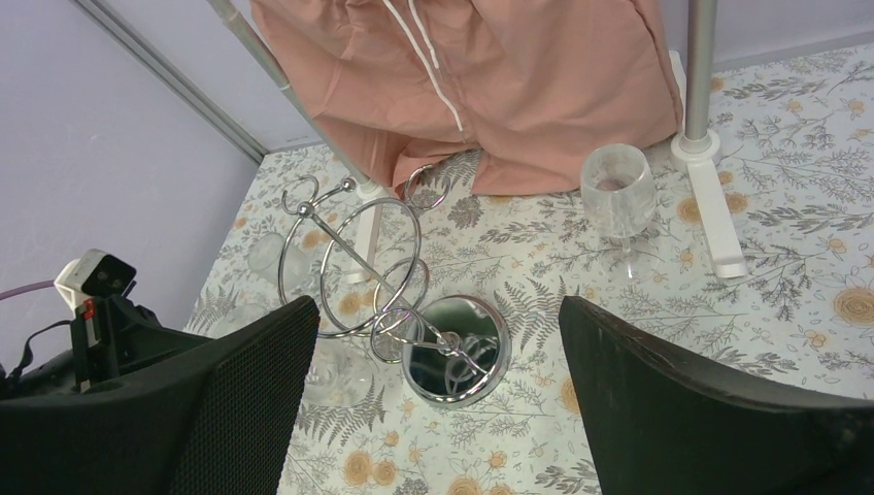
Q: Along the approach axis only, how far from the fingertips to the white drawstring at (429, 67)? Measure in inches. Digits only.
A: 15.8
Q: Left of the end effector or right of it, where's the white drawstring at (429, 67)?
A: left
